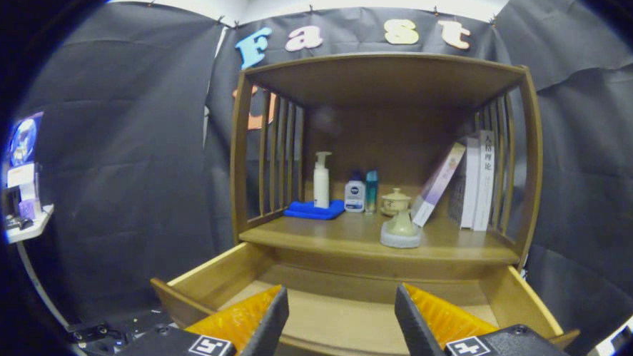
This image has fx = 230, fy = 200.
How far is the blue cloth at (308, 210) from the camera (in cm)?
63.5
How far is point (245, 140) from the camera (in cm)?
41.9
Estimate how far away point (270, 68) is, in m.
0.367
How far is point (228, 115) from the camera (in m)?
1.064
